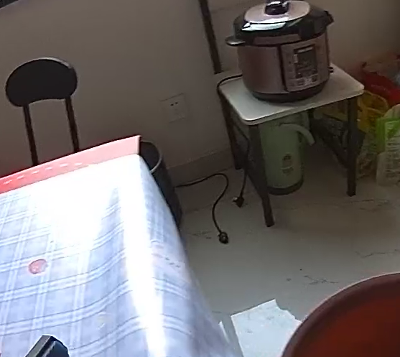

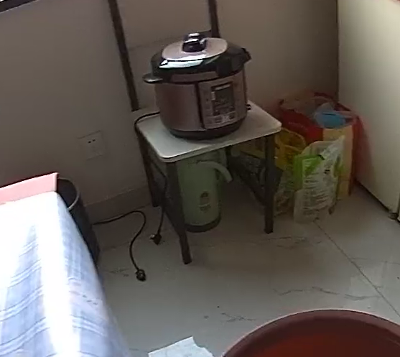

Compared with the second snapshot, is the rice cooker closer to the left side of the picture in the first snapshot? No
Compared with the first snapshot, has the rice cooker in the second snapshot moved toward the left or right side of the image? Left
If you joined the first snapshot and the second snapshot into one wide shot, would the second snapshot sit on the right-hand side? Yes
